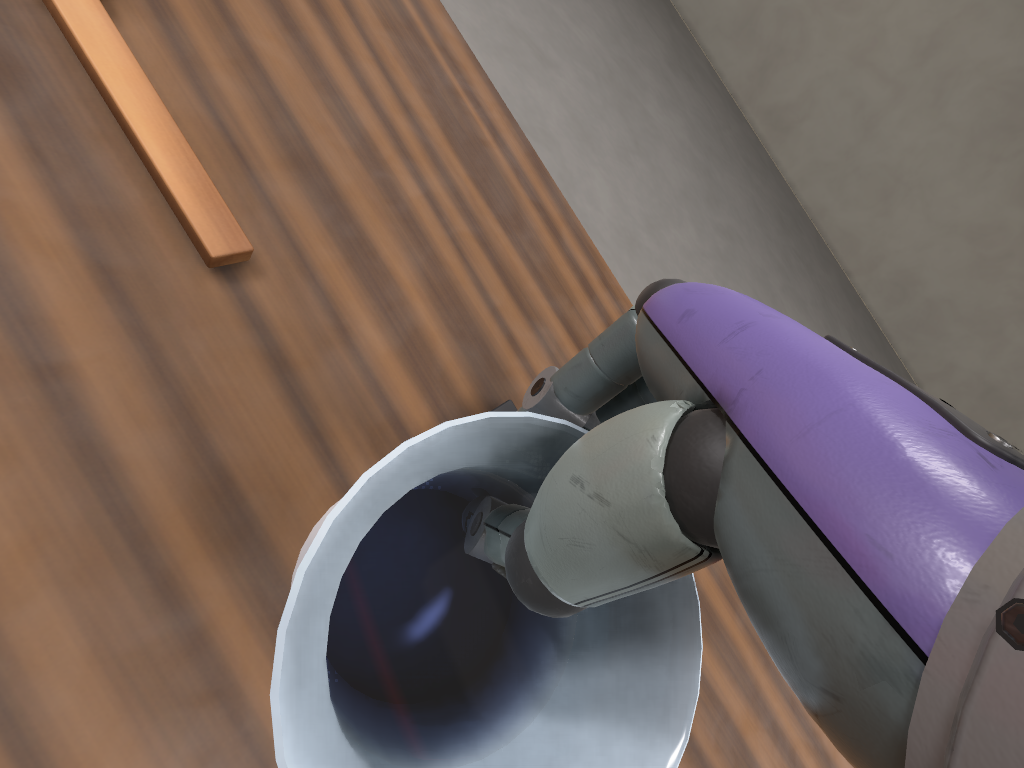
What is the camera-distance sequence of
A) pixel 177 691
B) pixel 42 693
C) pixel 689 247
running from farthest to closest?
1. pixel 689 247
2. pixel 177 691
3. pixel 42 693

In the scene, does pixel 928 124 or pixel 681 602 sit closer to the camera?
pixel 681 602

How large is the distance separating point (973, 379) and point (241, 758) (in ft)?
19.28

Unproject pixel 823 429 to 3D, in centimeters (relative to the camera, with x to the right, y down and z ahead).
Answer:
(3.9, 0.6, 6.5)

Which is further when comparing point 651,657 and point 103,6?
point 103,6

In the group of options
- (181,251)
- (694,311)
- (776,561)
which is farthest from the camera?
(181,251)

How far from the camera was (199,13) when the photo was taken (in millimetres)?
404

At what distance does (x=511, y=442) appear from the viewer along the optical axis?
4.40 inches

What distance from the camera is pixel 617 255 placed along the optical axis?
2.34m

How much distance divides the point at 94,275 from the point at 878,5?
5.55 meters

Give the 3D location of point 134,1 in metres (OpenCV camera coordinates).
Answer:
(-0.269, -0.273, 0.373)

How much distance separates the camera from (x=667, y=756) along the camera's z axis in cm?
10.5

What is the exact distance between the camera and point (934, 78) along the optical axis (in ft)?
12.97

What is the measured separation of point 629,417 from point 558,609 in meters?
0.05

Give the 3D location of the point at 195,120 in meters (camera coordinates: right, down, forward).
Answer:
(-0.221, -0.184, 0.365)

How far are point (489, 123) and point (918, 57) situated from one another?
16.640 feet

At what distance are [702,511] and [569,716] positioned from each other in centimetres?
7.7

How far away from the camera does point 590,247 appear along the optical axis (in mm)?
620

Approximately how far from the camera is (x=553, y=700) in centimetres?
13.3

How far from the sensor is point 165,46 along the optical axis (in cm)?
37.4

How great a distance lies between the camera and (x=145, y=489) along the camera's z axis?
0.27 meters

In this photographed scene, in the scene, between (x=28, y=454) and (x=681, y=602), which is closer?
(x=681, y=602)

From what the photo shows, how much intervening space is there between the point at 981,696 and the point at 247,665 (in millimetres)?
302
